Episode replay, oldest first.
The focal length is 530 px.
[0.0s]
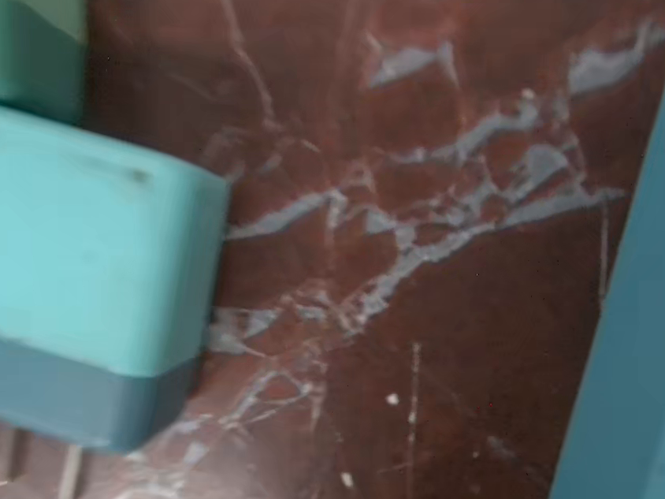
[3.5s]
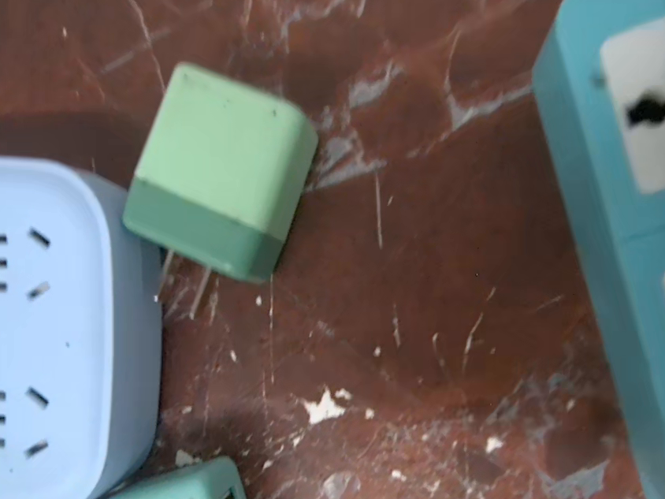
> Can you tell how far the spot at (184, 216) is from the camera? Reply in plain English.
That's 14.9 cm.
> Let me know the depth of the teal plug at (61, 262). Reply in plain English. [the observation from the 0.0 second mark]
The camera is 8.3 cm from the teal plug at (61, 262).
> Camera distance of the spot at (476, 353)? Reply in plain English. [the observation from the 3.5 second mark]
I'd say 15.4 cm.
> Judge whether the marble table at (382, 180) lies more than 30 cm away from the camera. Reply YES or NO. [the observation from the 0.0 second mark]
NO.
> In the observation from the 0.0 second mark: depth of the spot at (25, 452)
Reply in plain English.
About 11.3 cm.
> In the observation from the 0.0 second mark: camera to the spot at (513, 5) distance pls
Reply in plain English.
Approximately 10.1 cm.
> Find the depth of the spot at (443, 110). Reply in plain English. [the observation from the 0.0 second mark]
That's 10.3 cm.
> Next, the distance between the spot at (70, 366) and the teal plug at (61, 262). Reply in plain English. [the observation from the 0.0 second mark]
1.5 cm or so.
